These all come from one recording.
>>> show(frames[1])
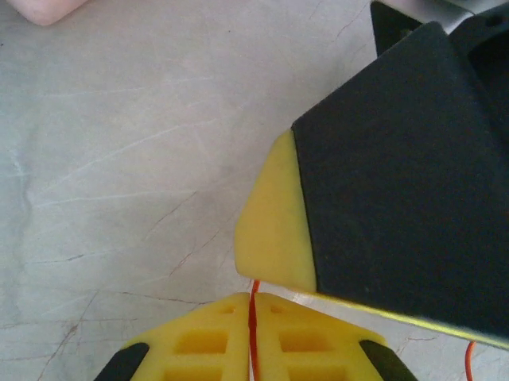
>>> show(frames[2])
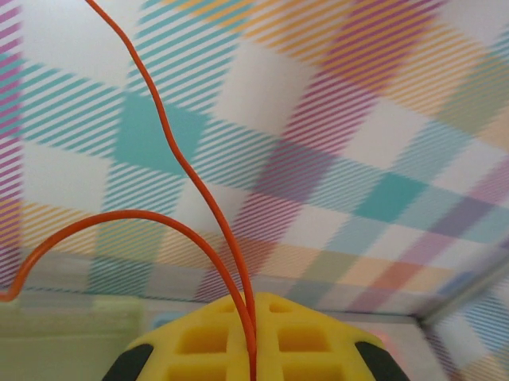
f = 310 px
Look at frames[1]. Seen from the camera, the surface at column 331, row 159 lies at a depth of 6.0 cm.
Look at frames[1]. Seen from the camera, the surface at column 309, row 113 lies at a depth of 6.7 cm.
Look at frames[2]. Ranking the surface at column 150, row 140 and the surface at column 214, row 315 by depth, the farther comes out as the surface at column 150, row 140.
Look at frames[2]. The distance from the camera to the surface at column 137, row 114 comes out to 32.2 cm.
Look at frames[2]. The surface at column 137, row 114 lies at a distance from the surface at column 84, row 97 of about 5.1 cm.
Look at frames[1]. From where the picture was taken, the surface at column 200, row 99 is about 12.5 cm away.
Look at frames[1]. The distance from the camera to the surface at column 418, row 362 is 14.7 cm.
